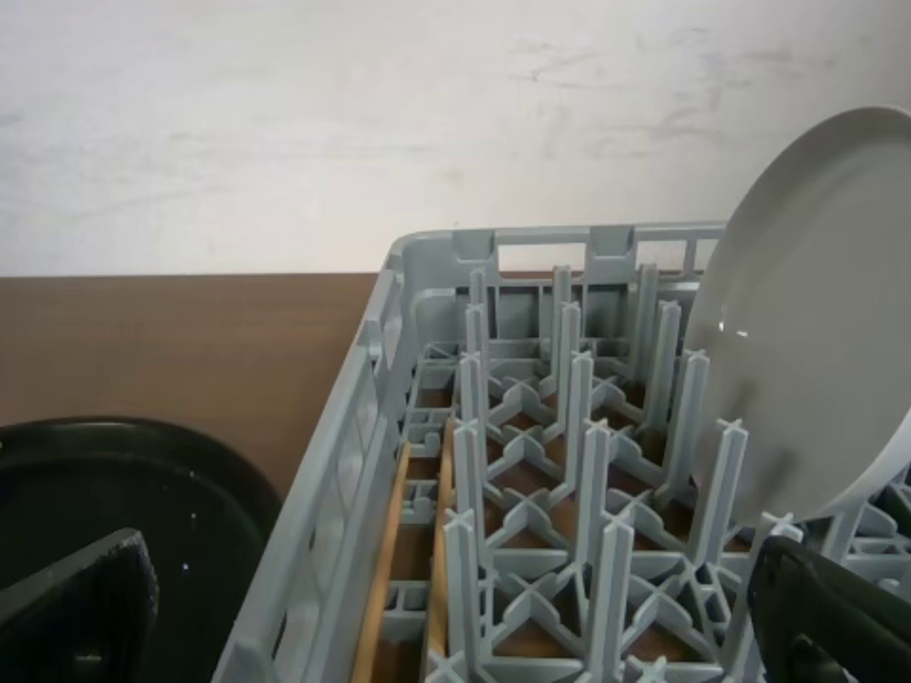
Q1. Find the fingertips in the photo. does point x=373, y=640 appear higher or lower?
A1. Lower.

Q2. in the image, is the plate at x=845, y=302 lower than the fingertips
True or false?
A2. False.

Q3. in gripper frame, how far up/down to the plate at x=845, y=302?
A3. Down by 2.6 centimetres.

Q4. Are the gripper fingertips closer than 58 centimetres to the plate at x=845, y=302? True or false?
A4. True.

